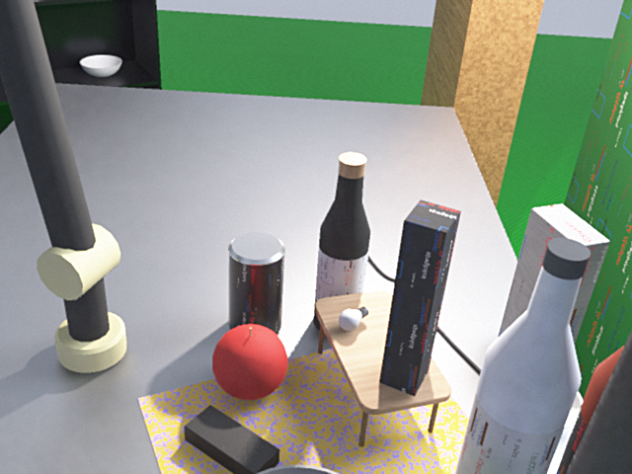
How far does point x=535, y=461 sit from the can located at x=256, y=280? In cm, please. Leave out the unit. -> 35.9
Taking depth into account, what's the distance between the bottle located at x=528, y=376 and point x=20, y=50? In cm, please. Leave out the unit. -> 51.0
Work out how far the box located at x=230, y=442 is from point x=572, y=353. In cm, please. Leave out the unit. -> 33.9
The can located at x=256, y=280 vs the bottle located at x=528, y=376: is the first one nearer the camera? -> no
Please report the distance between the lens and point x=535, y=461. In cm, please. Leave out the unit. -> 56.9
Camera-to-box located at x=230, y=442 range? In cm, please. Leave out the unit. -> 68.5
